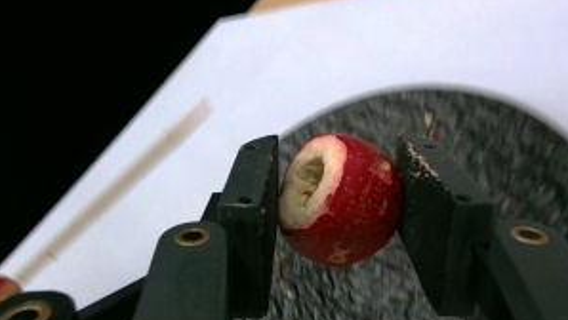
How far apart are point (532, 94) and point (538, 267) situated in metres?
0.17

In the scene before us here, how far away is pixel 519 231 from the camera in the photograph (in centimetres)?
6.9

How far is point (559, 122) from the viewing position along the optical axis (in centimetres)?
17.9

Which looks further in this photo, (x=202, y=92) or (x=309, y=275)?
(x=202, y=92)

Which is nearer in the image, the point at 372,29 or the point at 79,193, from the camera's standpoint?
the point at 372,29

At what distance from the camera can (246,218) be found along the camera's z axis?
0.247 ft

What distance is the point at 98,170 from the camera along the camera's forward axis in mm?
492

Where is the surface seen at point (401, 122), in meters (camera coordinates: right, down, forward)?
(0.061, -0.019, 0.213)

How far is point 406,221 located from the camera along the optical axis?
3.83 inches

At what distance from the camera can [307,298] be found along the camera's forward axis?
19.1 cm

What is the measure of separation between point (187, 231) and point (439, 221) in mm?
47

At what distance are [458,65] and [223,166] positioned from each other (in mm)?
186

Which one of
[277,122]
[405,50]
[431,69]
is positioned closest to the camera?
[431,69]

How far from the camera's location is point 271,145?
104 mm

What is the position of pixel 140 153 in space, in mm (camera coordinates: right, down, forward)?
(-153, -7, 450)

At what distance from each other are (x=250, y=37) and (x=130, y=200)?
228mm

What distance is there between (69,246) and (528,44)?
0.41 metres

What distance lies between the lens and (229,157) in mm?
334

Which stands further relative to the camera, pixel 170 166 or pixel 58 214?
pixel 58 214

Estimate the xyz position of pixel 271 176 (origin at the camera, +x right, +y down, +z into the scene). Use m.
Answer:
(-0.003, 0.004, 0.093)

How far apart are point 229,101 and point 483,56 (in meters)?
0.24

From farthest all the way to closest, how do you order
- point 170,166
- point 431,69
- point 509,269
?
point 170,166 > point 431,69 > point 509,269

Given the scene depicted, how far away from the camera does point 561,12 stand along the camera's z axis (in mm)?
220
